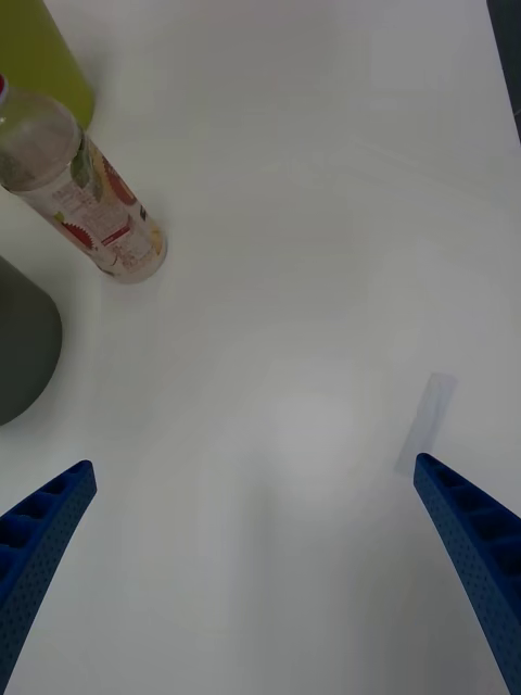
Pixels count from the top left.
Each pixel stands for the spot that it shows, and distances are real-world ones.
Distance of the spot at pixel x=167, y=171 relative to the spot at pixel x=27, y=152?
19.4 cm.

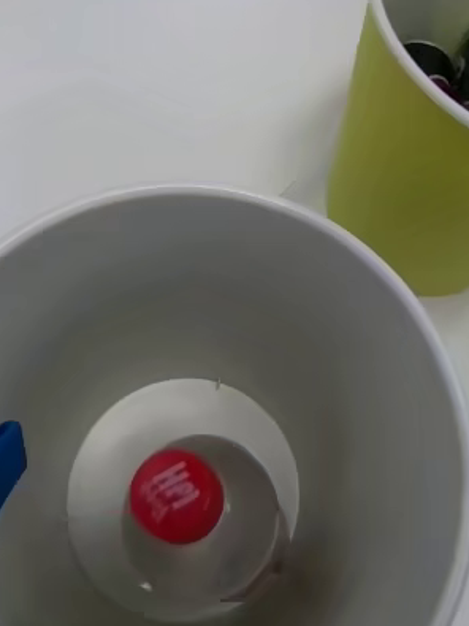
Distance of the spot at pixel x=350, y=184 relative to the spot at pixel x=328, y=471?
18.7 cm.

